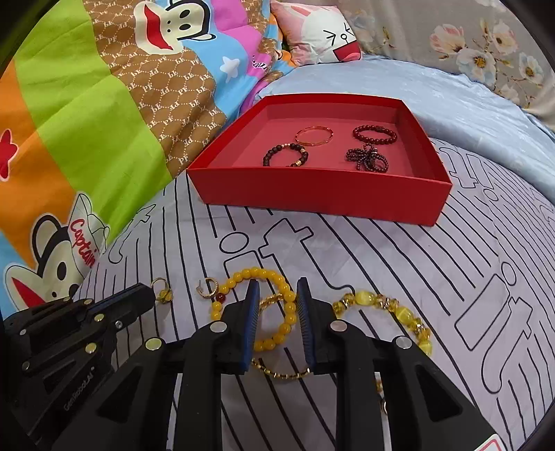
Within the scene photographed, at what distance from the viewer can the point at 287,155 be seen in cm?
26.9

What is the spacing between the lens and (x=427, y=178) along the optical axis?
17.3 centimetres

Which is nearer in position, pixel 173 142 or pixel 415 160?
pixel 415 160

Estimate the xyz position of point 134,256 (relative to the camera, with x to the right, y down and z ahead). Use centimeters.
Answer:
(-15.9, 2.5, 19.8)

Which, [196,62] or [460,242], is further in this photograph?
[196,62]

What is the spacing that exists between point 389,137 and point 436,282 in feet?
0.769

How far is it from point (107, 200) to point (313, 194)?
0.273 m

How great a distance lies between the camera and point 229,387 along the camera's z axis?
0.112 m

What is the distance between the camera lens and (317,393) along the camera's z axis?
0.102 metres

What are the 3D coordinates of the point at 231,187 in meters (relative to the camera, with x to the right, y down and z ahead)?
(-0.045, -0.044, 0.198)

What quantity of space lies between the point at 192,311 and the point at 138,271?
0.087 m

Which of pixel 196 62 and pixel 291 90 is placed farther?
pixel 291 90

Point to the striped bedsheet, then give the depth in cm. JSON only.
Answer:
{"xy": [399, 264], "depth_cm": 14.6}

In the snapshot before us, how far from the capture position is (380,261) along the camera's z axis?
0.496 ft

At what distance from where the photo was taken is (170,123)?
0.867 ft

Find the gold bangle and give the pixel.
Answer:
[274,299]

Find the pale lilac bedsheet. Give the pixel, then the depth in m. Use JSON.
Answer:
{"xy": [382, 250], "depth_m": 0.157}

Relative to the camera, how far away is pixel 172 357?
63 millimetres

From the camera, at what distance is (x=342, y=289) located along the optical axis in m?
0.144

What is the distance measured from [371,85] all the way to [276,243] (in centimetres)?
43.7

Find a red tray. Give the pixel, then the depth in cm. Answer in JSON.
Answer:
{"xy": [323, 194], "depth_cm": 17.3}
